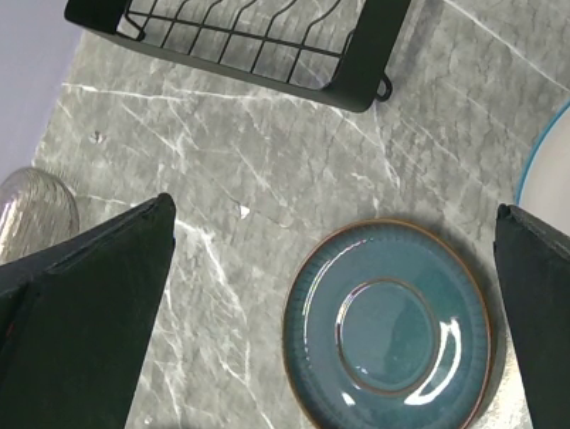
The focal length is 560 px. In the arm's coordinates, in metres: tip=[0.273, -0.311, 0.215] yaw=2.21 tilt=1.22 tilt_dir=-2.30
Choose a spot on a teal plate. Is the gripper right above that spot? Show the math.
Teal plate: at (387, 323)
Where the gripper would land: (513, 267)
Error right in the picture ≈ -0.079 m
Error up in the picture ≈ -0.032 m
Picture right, in the arm's axes = (cos(yaw), sin(yaw)) = (cos(2.21), sin(2.21)) = (-0.597, 0.803)
Picture up, in the arm's axes = (-sin(yaw), cos(yaw)) = (-0.803, -0.597)
Move = error right × picture right + error up × picture up = -0.079 × (-0.597, 0.803) + (-0.032) × (-0.803, -0.597) = (0.073, -0.044) m
New position = tip + move = (0.273, -0.311) + (0.073, -0.044) = (0.346, -0.355) m
Length of the move = √(0.073² + (-0.044)²) = 0.085 m
Lined up (within 0.02 m)? 0.085 ≥ 0.02, so no
